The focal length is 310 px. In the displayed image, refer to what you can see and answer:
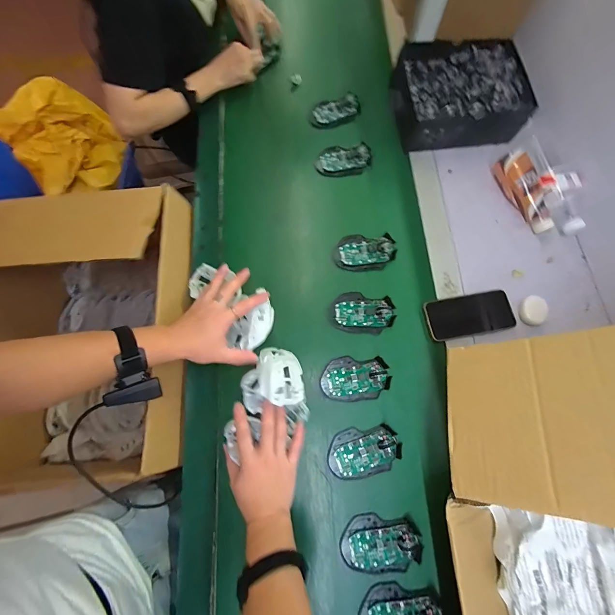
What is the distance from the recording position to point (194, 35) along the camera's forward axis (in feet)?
2.421

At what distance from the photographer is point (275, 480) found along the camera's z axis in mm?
438

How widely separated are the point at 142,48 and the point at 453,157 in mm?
742

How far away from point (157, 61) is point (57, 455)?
929mm

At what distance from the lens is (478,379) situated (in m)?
0.394

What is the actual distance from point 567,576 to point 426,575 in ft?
0.610

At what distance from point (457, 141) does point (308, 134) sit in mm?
307

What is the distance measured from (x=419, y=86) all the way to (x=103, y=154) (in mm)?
1168

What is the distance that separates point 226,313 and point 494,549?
1.551 ft

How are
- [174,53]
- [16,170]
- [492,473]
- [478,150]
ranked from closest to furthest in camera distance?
[492,473] → [478,150] → [174,53] → [16,170]

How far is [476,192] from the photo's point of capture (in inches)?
25.34

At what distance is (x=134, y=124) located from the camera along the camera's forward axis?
0.627 metres

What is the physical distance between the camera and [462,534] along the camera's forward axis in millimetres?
366

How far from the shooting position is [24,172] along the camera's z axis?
106.5 cm

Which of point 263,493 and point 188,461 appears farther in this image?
point 188,461

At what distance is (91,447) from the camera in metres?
0.664

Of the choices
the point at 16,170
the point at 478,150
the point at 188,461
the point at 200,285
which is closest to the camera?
the point at 188,461

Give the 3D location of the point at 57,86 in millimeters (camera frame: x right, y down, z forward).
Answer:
(-831, -735, 1040)

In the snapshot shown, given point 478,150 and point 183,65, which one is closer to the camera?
point 478,150

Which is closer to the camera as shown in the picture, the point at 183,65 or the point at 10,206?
the point at 10,206

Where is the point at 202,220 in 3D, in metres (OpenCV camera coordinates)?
(-0.207, -0.172, 0.620)

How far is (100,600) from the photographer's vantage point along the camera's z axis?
0.328m

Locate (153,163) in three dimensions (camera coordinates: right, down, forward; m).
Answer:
(-0.487, -0.458, 0.994)
